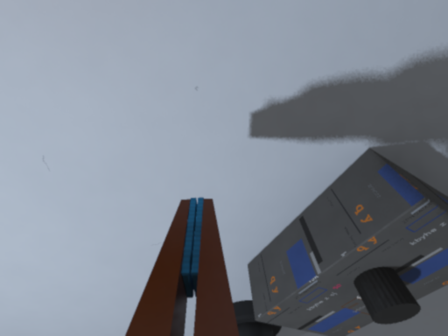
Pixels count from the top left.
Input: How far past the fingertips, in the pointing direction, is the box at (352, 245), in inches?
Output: 0.8 in in the pointing direction.
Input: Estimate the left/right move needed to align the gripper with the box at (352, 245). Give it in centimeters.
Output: Probably 9.6 cm to the right.
